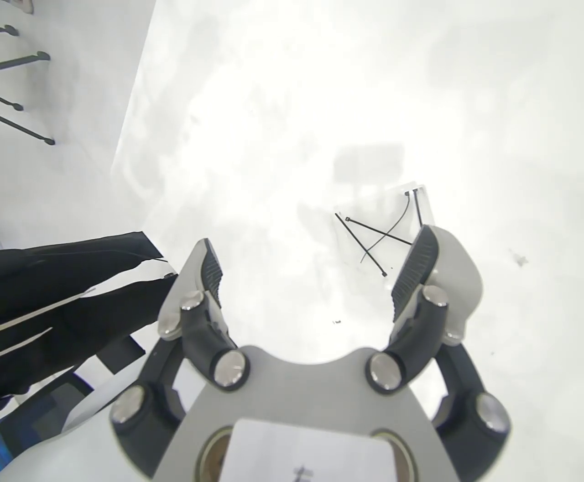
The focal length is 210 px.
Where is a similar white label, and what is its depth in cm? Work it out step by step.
Location: (262, 451)
Edge pixels: (227, 450), (392, 450)
Span in pixels = 392 − 227 = 165 px
Real span ≈ 3.6 cm
Distance = focal length × real span ÷ span in pixels = 210 × 3.6 ÷ 165 = 4.6 cm
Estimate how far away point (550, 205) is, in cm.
17.0
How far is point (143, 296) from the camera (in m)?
0.78
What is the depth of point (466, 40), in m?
0.17
